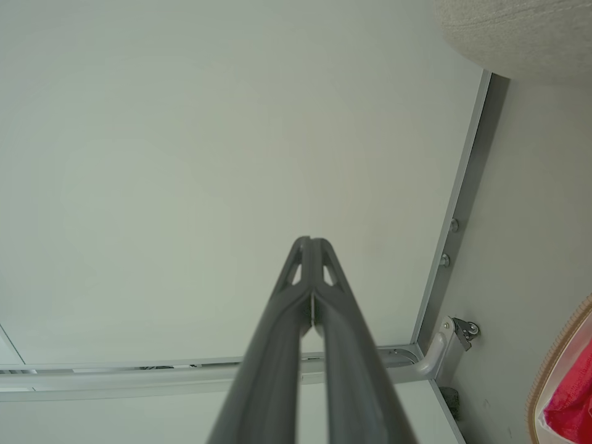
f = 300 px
Input: how far the basket at pixel (568,337) from pixel (131,364)
A. 100 cm
B. 61 cm
Output: A
Input: Please report the distance between the lens and the basket at pixel (568,337).
A. 72 cm
B. 8 cm
C. 16 cm
D. 34 cm
Output: D
Input: I'd like the distance from the camera to pixel (166,348).
A. 30 cm
B. 85 cm
C. 51 cm
Output: B
Input: Camera distance of pixel (79,111)?
A. 26 cm
B. 6 cm
C. 55 cm
D. 13 cm
Output: C
Input: Pixel (16,280) or pixel (131,364): which one is farther away from the camera?
A. pixel (131,364)
B. pixel (16,280)
Output: A
Input: Quick one: depth of pixel (29,387)?
A. 49 cm
B. 78 cm
C. 127 cm
Output: B
Input: Of the two, pixel (520,34) and pixel (365,24), which one is farther back?
A. pixel (365,24)
B. pixel (520,34)
Output: A
Input: How much distance lies between pixel (365,24) and pixel (29,387), point to point?
A. 29 cm
B. 58 cm
C. 118 cm
D. 14 cm
Output: C
